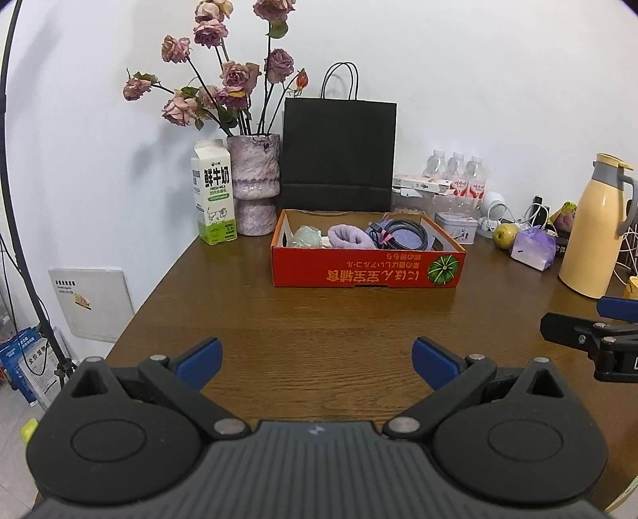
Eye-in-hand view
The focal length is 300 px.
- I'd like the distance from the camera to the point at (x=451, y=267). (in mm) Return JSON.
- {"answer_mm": 476}
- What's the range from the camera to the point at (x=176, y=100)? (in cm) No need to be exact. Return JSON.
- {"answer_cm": 45}
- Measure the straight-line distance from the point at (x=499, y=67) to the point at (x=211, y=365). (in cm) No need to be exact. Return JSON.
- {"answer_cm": 99}
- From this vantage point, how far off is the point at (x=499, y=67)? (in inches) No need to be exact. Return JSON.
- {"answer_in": 24}
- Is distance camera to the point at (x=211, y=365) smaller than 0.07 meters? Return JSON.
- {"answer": false}
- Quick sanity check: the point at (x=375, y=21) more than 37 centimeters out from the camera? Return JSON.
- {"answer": true}
